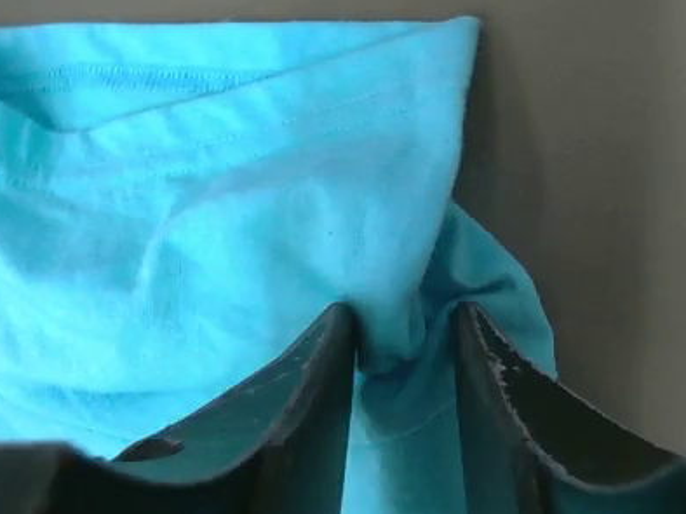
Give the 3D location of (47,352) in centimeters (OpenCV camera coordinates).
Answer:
(-7.0, 2.3, 17.3)

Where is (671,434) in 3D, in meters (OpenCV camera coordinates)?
(0.066, 0.036, 0.131)

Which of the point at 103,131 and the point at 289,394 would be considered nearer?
the point at 289,394

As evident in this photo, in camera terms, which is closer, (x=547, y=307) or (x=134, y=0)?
(x=547, y=307)

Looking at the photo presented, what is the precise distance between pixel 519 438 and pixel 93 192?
0.430ft

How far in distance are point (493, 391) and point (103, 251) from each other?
10.9 centimetres

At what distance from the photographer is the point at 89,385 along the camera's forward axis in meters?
0.170

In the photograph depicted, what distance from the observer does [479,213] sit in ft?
0.479

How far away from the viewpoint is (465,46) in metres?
0.140

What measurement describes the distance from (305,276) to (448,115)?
4.5 cm

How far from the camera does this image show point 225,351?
0.501ft

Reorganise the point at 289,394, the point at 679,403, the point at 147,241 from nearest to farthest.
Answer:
the point at 289,394 < the point at 679,403 < the point at 147,241

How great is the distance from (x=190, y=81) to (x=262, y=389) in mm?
95

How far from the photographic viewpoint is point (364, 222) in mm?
139

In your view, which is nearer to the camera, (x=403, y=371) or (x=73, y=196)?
(x=403, y=371)

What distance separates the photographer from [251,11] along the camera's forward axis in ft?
0.548

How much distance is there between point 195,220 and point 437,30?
6.7 cm

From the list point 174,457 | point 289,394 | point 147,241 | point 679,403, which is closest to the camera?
point 174,457

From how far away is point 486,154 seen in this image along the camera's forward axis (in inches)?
5.69

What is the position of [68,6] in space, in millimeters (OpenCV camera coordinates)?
(-74, -68, 190)

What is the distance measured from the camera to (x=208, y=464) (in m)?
0.070

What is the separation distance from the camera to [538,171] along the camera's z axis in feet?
0.460

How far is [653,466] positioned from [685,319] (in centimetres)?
7.4
